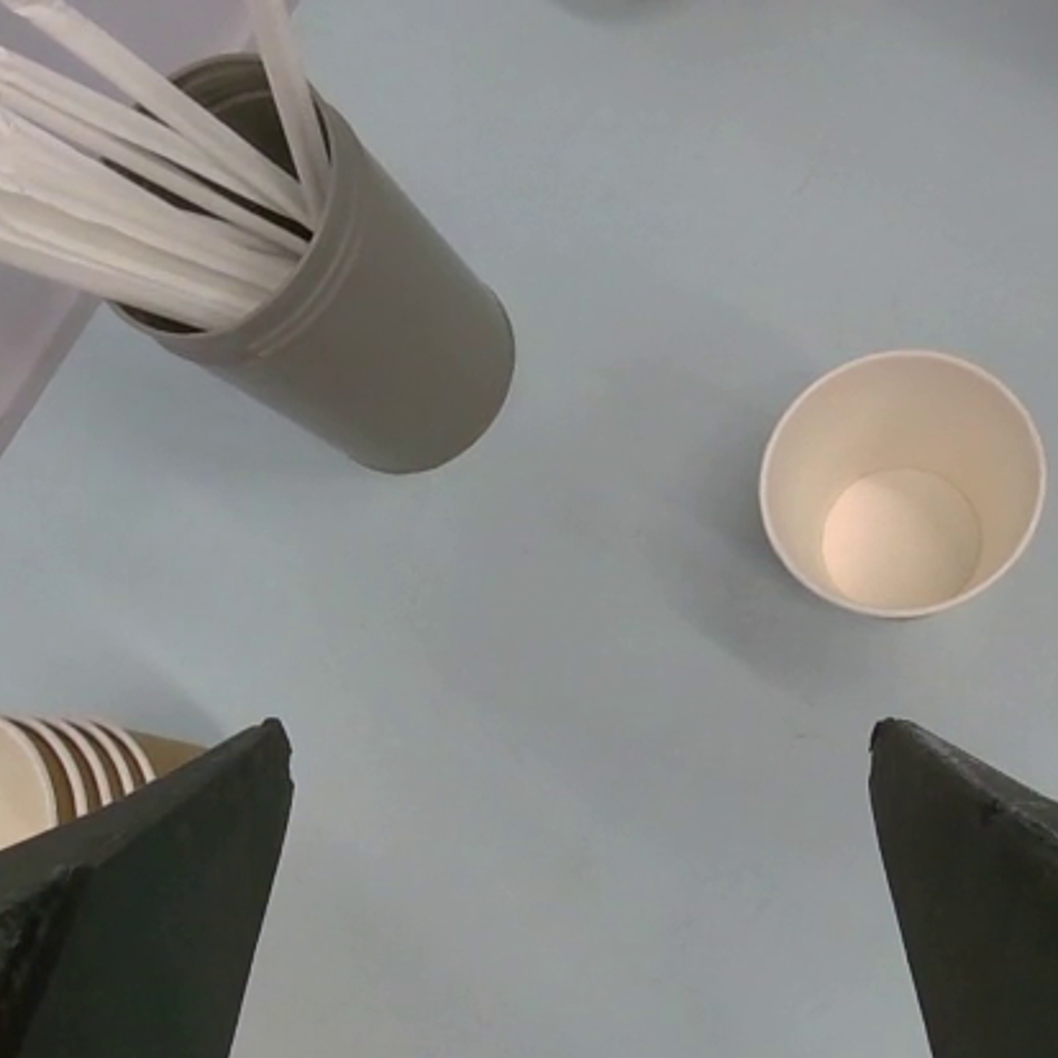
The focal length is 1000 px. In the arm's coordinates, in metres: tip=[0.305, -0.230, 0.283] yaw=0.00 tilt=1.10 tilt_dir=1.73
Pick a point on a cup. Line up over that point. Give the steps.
Cup: pixel (903, 488)
Where the gripper would land: (789, 789)
Offset right in the image ~ 0.052 m
Offset up in the image ~ 0.120 m
Image right, in the arm's axes = (cos(yaw), sin(yaw)) = (cos(0.00), sin(0.00)) = (1.000, 0.000)
Image up, in the arm's axes = (-sin(yaw), cos(yaw)) = (0.000, 1.000)
Move = offset right * image right + offset up * image up = 0.052 * (1.000, 0.000) + 0.120 * (0.000, 1.000) = (0.052, 0.120) m
New position = tip + move = (0.305, -0.230) + (0.052, 0.120) = (0.357, -0.110) m
Length of the move = sqrt(0.052**2 + 0.120**2) = 0.131 m
Lined up before the move (within 0.02 m)? 0.131 >= 0.02, so no
